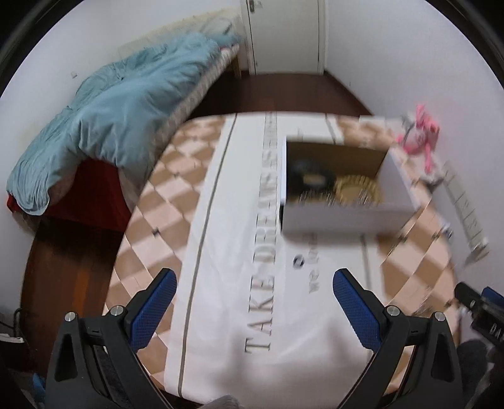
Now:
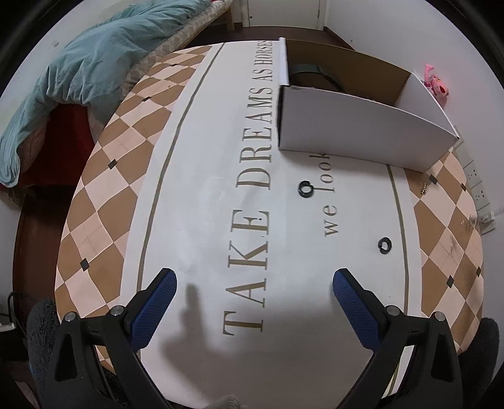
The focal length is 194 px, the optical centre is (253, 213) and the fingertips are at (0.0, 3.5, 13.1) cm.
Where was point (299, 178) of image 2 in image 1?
[294, 253]
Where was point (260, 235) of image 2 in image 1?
[269, 292]
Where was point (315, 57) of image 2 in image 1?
[309, 153]
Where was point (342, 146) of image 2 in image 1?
[325, 228]
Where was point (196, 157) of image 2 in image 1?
[224, 237]
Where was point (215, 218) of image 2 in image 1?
[239, 281]
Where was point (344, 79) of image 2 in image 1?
[333, 163]
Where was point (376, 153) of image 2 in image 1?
[352, 229]
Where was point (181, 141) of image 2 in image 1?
[212, 222]
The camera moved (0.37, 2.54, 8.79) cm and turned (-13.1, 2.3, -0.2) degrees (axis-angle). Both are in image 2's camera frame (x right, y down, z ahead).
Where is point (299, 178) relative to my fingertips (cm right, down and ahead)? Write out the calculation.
Match in image 1: (294, 253)
Lens distortion: too large to triangulate
Estimated depth: about 16.0 cm
Right of the camera: about 3.9 cm
Down from the camera: about -3.0 cm
From the fingertips = (right, down, depth) - fingertips = (3.9, -3.0, 16.0) - (0.0, 3.5, 13.1) = (3.9, -6.5, 2.9) cm
Between the fingers? no
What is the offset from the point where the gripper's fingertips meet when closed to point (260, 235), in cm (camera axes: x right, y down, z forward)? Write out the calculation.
Match in image 1: (269, 292)
Lens distortion: small
With the camera's turn undone = (269, 292) rotated by (13.1, -2.3, 0.2) degrees = (260, 244)
Disparity in y = 244 - 235 = 9 px, too small to triangulate
Estimated depth: about 14.5 cm
Right of the camera = (x - centre x) * depth / focal length = (260 - 253) * 14.5 / 194 = 0.5 cm
Down from the camera = (y - centre y) * depth / focal length = (235 - 213) * 14.5 / 194 = 1.6 cm
From the fingertips = (right, down, depth) - fingertips = (0.5, 1.6, 14.5) - (0.0, 3.5, 13.1) = (0.5, -1.9, 1.4) cm
Between the fingers? no
